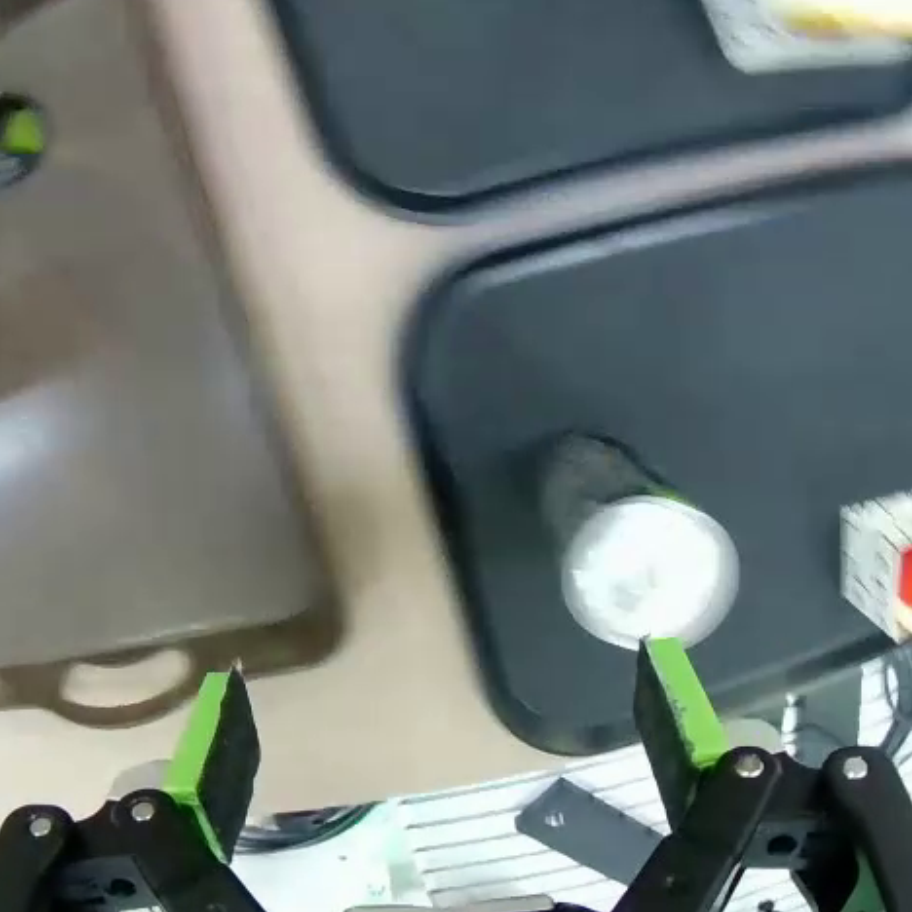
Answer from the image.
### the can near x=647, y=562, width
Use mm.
53 mm

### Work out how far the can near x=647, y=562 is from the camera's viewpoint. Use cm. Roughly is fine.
22 cm

